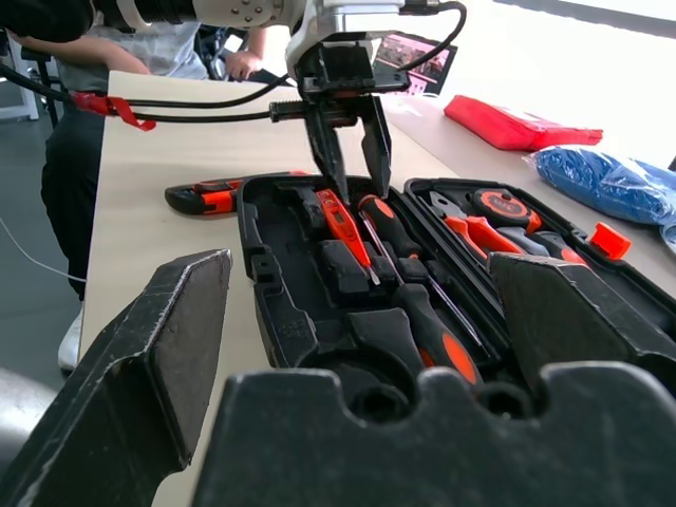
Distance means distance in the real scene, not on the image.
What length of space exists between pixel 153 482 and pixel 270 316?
158mm

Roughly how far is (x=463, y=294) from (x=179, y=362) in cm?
23.0

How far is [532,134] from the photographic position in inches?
24.34

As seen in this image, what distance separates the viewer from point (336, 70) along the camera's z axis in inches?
11.12

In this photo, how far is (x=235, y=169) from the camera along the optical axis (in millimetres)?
406

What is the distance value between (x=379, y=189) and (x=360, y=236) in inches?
1.98

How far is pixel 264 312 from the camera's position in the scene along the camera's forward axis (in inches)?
8.64

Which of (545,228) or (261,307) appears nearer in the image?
(261,307)

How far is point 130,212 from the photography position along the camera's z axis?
0.315 metres

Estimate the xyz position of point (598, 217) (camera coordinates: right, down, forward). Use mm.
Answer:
(304, -39, 475)

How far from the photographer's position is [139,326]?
6.3 cm

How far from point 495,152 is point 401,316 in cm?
48.5

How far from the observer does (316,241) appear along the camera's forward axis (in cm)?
30.8

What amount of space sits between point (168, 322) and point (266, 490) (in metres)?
0.033

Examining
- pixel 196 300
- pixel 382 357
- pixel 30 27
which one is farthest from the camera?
pixel 30 27

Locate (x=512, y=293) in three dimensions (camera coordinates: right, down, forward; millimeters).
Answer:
(40, 9, 93)

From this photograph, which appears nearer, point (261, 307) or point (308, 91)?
point (261, 307)

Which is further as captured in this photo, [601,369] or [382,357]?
[382,357]

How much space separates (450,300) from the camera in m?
0.269

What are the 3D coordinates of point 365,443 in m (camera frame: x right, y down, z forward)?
(0.003, 0.021, 0.045)

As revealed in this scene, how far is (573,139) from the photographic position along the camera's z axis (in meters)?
0.668

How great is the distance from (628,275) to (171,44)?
1.203 metres

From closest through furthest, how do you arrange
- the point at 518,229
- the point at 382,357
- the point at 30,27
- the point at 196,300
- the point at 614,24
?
1. the point at 196,300
2. the point at 382,357
3. the point at 30,27
4. the point at 518,229
5. the point at 614,24
